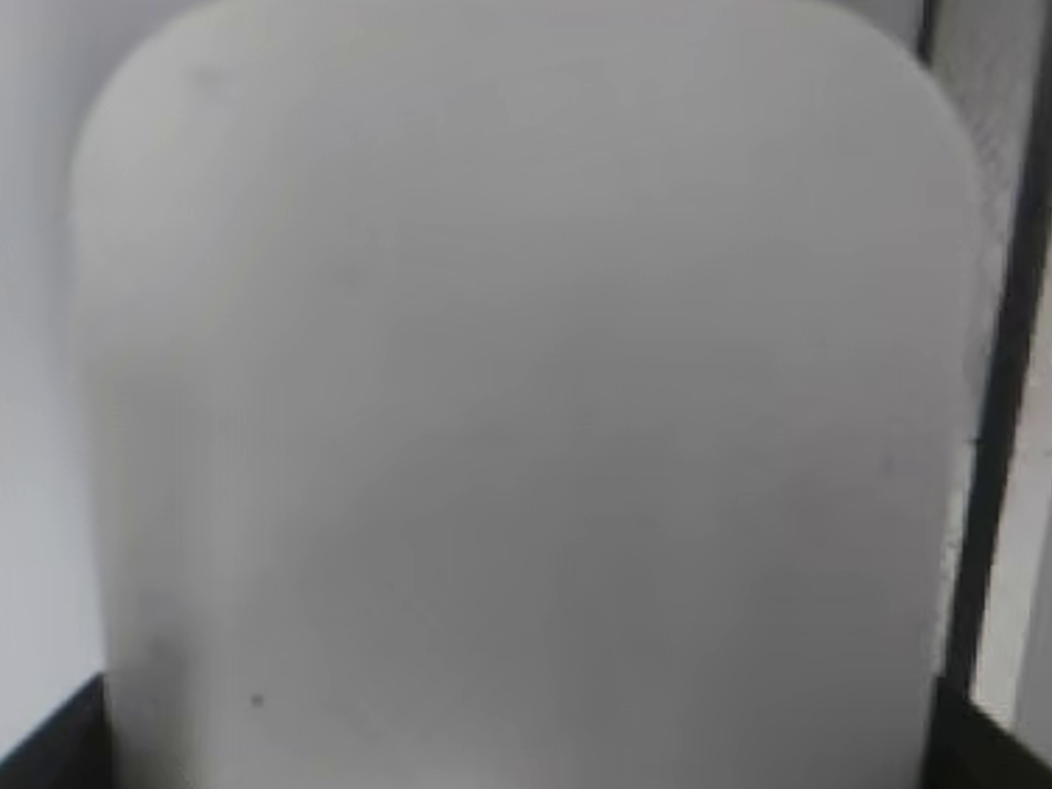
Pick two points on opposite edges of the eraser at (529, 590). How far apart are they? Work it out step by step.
Real span ≈ 5.9 cm
Endpoints: (104, 590), (938, 590)
Span in pixels = 938 - 104 = 834 px
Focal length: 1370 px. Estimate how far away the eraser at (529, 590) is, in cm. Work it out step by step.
Distance = focal length × real span / span in pixels = 1370 × 5.9 / 834 = 9.7 cm
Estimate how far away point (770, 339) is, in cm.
9.3
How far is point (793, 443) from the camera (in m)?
0.095
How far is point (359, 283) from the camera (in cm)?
9.2
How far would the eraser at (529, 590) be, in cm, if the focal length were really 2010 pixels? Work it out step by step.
Distance = focal length × real span / span in pixels = 2010 × 5.9 / 834 = 14.2 cm
